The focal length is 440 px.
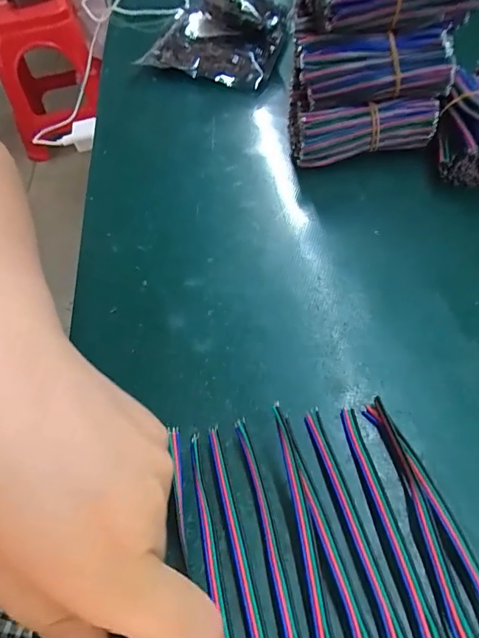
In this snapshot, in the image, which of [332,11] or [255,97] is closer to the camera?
[332,11]

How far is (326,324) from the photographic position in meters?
0.249

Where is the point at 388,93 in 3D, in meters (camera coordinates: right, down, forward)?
(0.106, -0.161, 0.311)

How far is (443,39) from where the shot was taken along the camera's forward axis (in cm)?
29.3

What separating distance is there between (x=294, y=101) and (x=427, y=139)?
0.350ft

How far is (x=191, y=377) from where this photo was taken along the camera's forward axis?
237 mm

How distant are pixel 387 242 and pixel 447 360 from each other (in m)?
0.091

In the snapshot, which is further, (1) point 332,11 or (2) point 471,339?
(1) point 332,11

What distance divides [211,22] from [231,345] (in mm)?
399

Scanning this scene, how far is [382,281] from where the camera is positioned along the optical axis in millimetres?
266

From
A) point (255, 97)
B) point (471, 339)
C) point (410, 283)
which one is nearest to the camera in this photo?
point (471, 339)

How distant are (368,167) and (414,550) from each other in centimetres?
26.0

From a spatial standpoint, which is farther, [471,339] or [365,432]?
[471,339]

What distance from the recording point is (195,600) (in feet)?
0.417

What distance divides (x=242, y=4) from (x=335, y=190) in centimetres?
23.6

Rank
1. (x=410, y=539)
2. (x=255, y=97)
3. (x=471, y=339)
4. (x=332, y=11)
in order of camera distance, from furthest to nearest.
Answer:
1. (x=255, y=97)
2. (x=332, y=11)
3. (x=471, y=339)
4. (x=410, y=539)

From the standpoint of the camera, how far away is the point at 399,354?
0.769 feet

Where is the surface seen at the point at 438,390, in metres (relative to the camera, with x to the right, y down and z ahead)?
(0.100, 0.036, 0.222)

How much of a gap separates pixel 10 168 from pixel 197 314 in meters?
0.139

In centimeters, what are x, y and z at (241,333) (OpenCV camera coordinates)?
(0.1, 0.8, 24.6)

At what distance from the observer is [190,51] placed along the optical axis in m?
0.435

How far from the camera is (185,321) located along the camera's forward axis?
257mm

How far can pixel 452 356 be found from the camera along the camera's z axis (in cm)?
23.3
